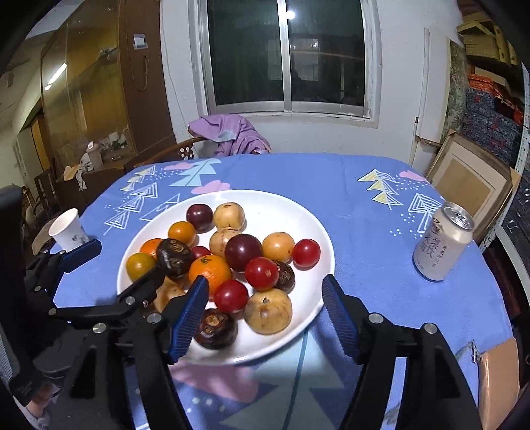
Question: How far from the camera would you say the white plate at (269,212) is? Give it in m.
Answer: The camera is 0.297 meters from the white plate at (269,212).

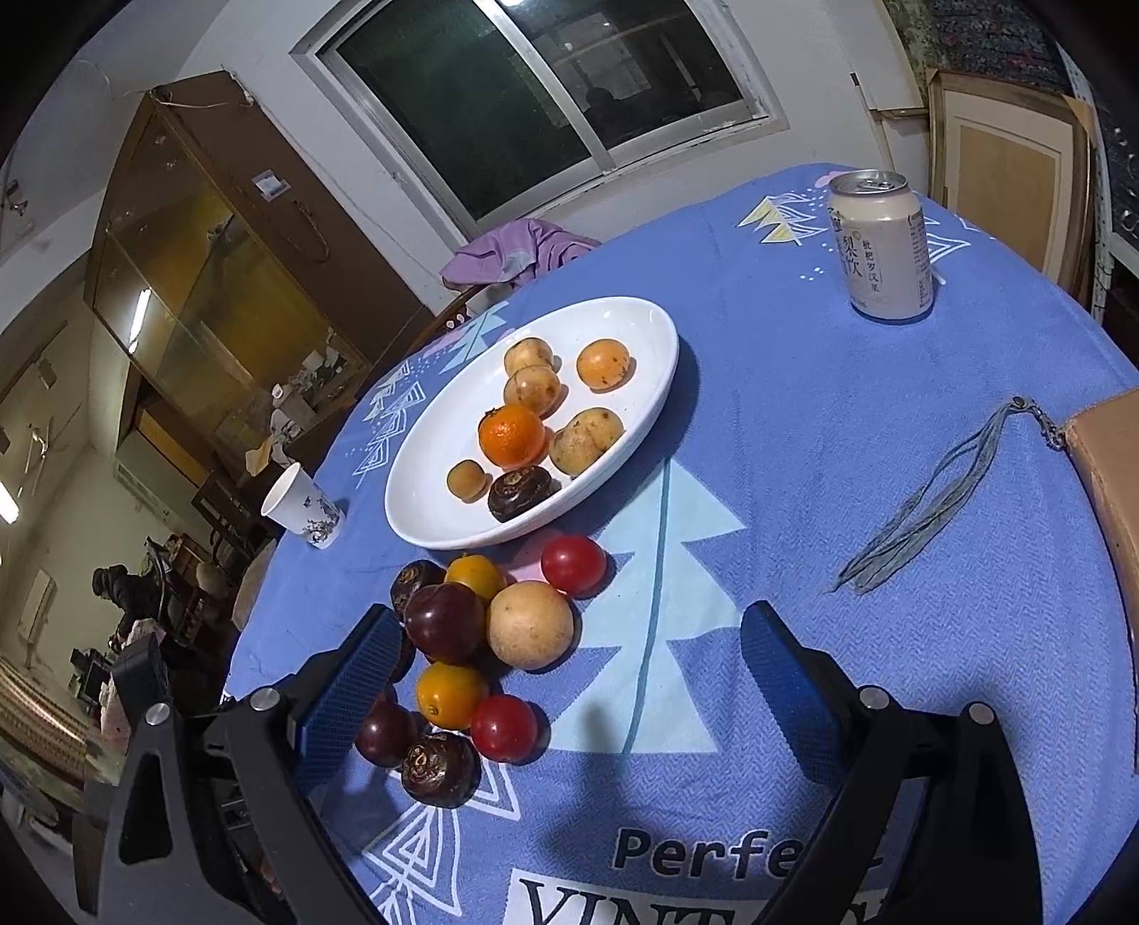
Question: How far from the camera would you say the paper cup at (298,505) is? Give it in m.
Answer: The camera is 0.400 meters from the paper cup at (298,505).

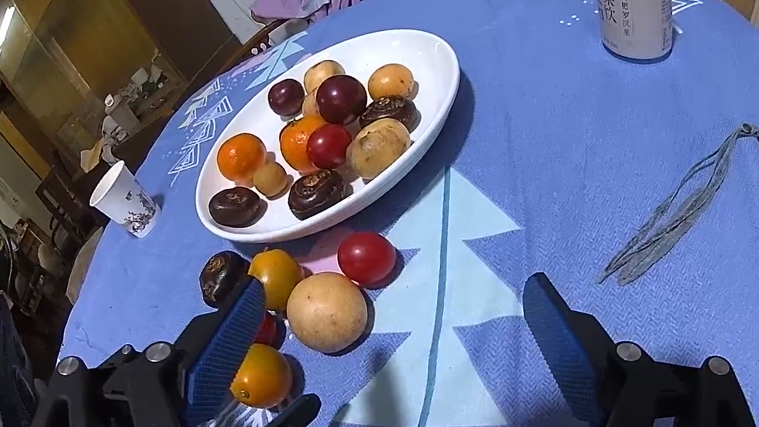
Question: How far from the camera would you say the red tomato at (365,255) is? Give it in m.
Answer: The camera is 0.189 meters from the red tomato at (365,255).

